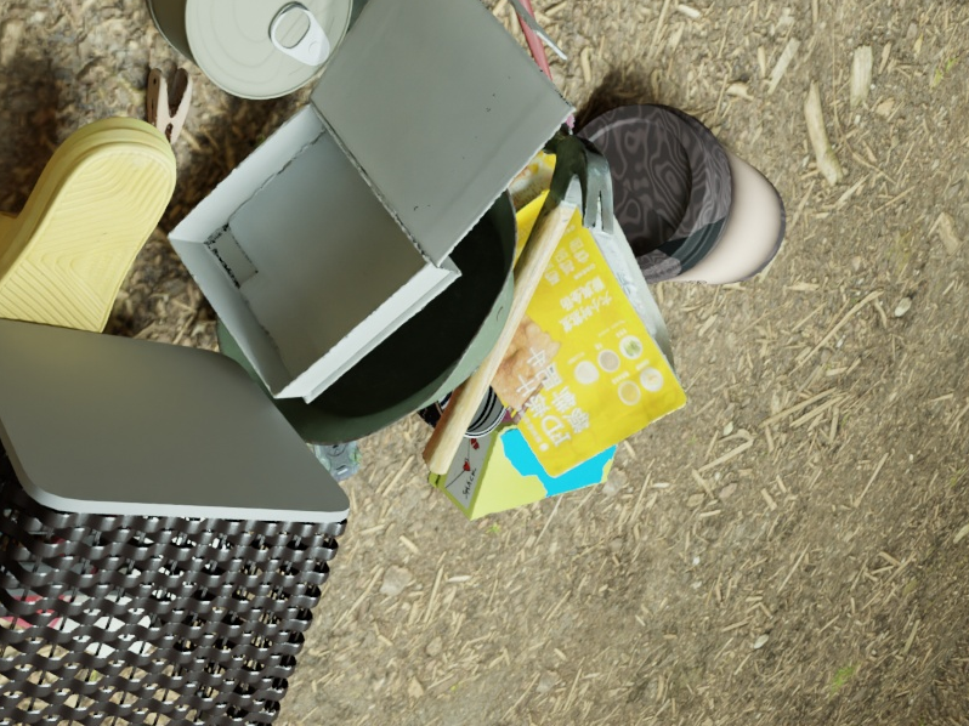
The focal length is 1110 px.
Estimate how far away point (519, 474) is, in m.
1.202
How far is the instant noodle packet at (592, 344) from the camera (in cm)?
101.5
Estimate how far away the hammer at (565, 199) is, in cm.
97.0
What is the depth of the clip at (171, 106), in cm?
82.1
